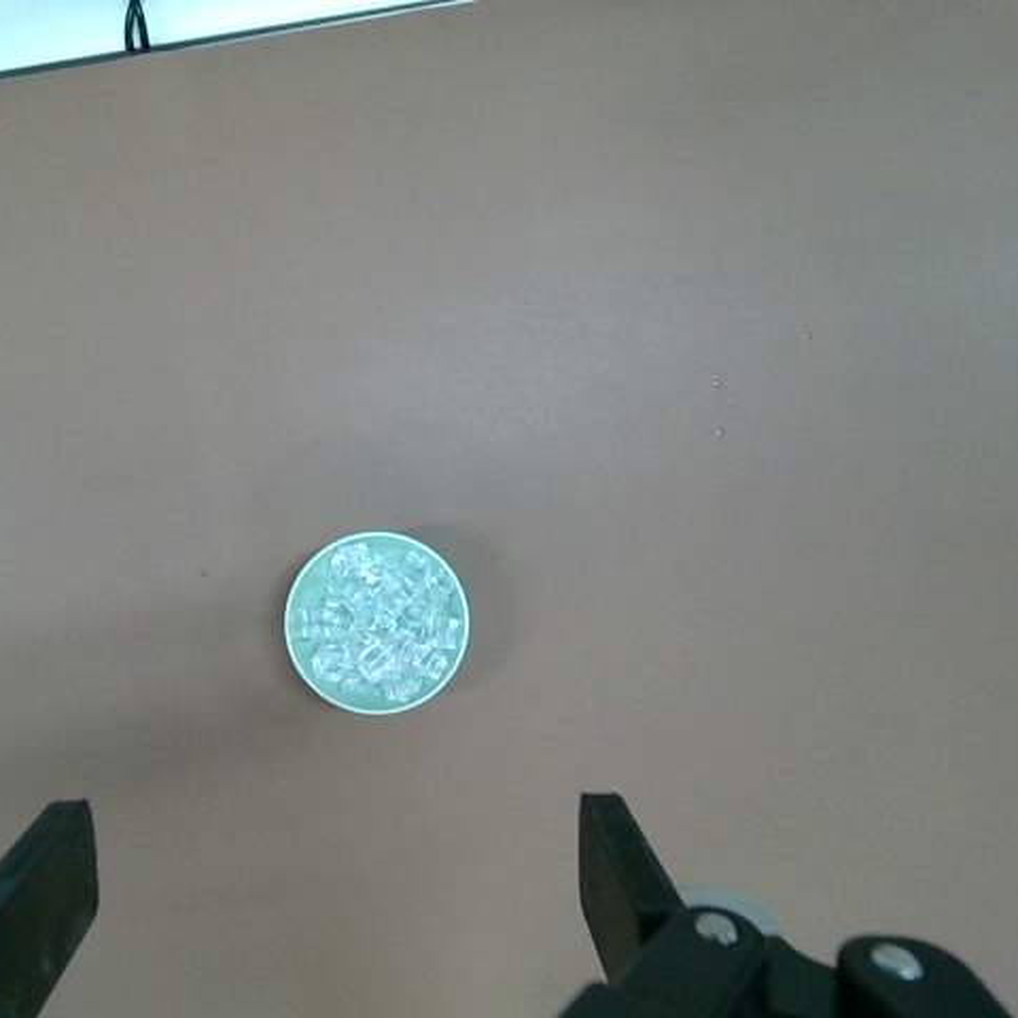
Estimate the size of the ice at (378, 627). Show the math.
True span ≈ 11.6 cm
Edges: (339, 687), (426, 556)
Span in the image = √((426 − 339)² + (687 − 556)²) = 157 px
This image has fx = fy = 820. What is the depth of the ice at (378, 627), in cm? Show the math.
Depth = focal length × true span ÷ span in the image = 820 × 11.6 ÷ 157 = 60.6 cm
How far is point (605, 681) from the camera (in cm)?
65.1
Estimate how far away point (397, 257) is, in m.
0.632
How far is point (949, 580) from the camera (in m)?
0.649
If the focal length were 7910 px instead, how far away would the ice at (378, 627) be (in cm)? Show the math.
Depth = focal length × true span ÷ span in the image = 7910 × 11.6 ÷ 157 = 584.4 cm
